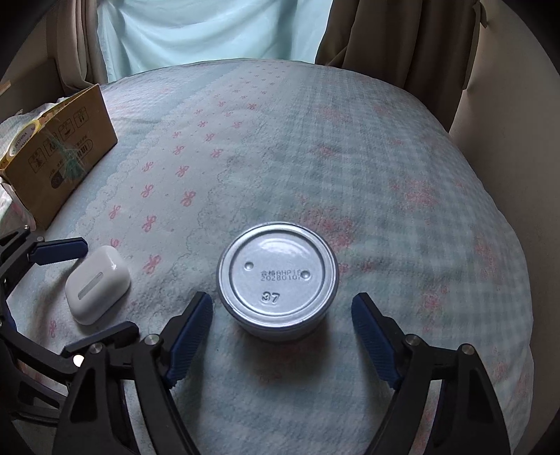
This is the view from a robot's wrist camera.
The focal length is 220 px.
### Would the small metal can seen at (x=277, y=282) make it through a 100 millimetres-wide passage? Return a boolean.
true

